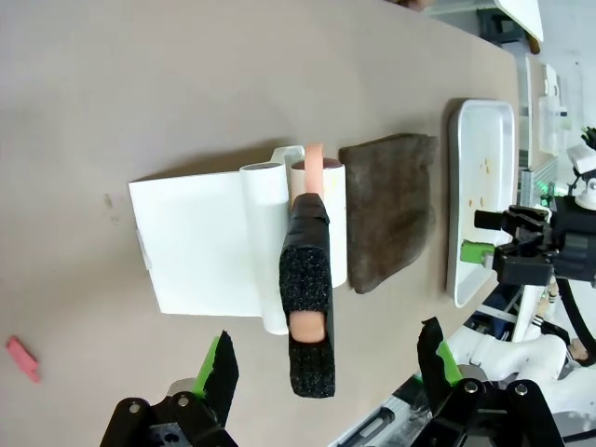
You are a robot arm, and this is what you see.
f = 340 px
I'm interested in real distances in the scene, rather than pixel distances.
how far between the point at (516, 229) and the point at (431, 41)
28.0 cm

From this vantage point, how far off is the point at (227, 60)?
22.9 cm

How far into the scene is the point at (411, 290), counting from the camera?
48.0 cm

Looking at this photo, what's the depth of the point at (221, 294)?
22.4 cm

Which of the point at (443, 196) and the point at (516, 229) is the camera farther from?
The point at (443, 196)

